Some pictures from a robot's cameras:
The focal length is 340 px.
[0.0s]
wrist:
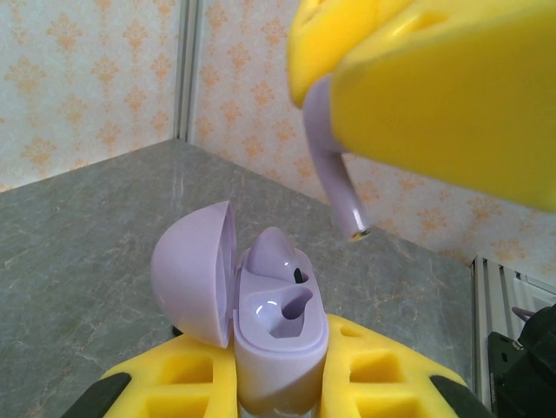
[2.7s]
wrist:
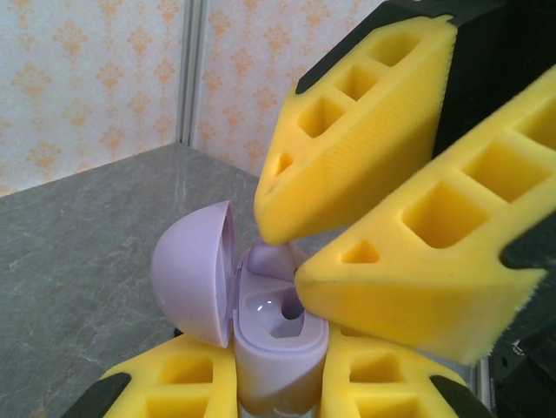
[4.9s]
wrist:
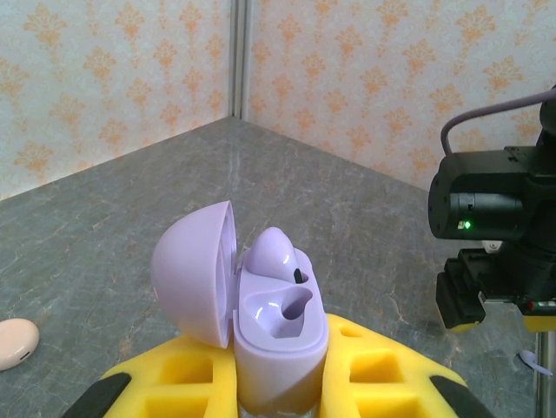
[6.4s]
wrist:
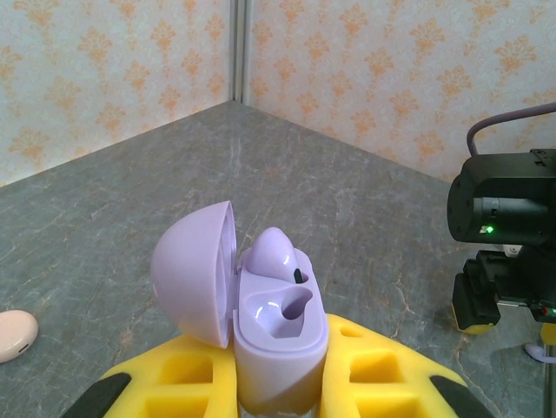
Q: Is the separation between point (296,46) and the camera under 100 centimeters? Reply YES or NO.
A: YES
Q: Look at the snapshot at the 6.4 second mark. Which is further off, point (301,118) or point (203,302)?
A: point (301,118)
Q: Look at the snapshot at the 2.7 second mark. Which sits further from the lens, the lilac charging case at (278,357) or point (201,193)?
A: point (201,193)
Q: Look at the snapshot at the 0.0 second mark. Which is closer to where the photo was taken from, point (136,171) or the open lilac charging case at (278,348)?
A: open lilac charging case at (278,348)
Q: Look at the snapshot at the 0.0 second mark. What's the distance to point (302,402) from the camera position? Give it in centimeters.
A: 6.8
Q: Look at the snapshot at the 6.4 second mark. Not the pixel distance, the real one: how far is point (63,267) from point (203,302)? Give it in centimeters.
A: 41.0
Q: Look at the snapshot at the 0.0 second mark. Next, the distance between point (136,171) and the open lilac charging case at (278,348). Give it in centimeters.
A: 66.3
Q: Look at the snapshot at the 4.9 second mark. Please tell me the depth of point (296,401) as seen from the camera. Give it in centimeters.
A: 7.2
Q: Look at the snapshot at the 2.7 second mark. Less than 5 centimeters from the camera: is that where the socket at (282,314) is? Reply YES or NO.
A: NO
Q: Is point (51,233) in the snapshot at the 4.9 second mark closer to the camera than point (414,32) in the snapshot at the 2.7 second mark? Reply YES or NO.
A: NO
